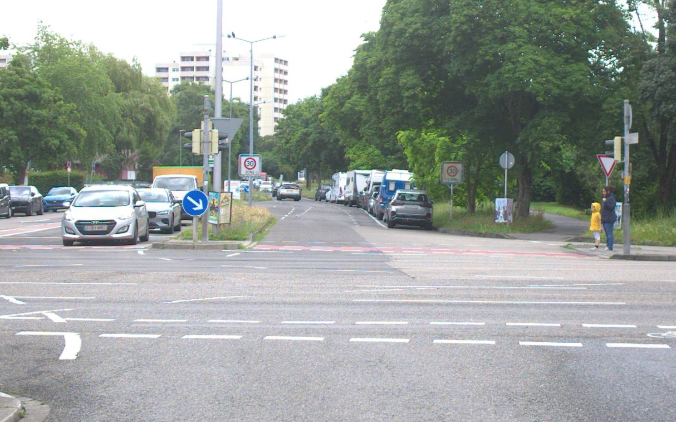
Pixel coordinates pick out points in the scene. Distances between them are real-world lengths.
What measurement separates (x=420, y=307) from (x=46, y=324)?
15.2 feet

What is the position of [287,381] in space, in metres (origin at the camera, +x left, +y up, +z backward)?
(0.34, -1.15, -10.59)

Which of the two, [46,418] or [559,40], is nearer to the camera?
[46,418]

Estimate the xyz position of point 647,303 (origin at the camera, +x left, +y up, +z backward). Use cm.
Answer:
(-359, -107, -1806)

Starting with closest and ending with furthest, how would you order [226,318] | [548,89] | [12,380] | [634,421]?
[634,421]
[12,380]
[226,318]
[548,89]

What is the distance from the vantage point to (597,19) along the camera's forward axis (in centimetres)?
5481

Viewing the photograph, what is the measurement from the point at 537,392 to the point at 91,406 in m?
2.87

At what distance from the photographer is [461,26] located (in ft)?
186

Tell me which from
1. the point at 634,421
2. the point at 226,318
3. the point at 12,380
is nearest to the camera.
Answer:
the point at 634,421

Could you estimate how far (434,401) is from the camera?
9.86m

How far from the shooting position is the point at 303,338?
13.2m

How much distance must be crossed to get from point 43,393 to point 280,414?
173 cm

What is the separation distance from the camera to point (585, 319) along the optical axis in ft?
51.9

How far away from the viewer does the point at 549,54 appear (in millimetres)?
54235

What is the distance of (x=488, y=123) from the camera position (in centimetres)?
5819

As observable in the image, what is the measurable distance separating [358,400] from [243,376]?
1188 mm

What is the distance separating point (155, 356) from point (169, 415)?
2.57 metres

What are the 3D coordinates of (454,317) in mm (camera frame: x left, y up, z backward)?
(-1175, -1068, -15649)

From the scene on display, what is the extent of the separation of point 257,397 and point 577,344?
406 centimetres

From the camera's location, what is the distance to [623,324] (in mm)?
15058

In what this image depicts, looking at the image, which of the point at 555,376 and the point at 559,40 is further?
the point at 559,40

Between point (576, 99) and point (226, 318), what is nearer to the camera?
point (226, 318)

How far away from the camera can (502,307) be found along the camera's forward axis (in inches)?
686
